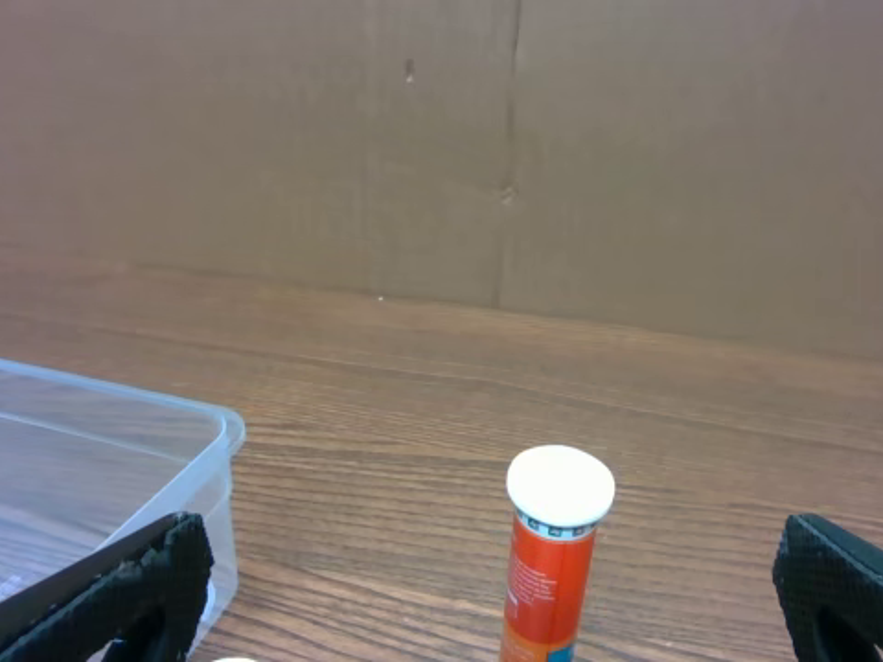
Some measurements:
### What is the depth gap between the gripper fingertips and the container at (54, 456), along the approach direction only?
Approx. 19.0 centimetres

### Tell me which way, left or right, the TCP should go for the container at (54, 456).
Left

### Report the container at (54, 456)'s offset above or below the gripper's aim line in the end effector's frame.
Down by 12.6 centimetres

